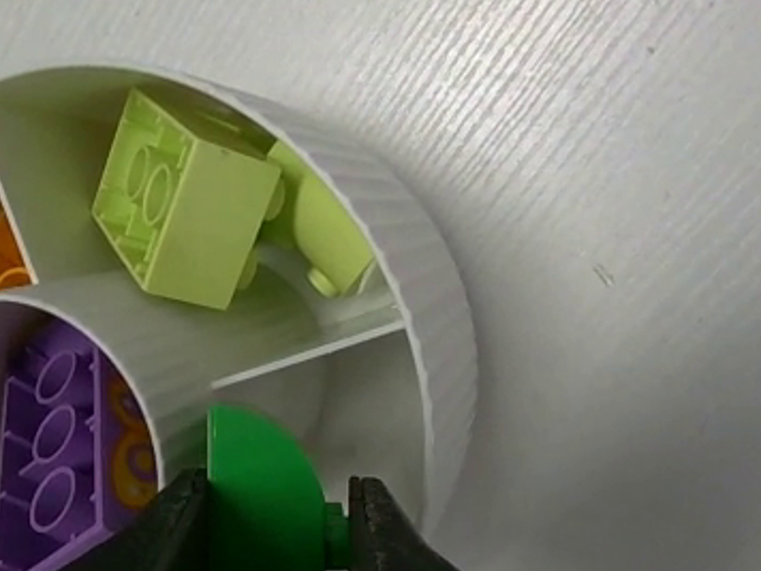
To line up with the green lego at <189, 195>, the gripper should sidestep left.
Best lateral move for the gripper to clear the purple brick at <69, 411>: right.
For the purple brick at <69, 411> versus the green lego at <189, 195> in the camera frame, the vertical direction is down.
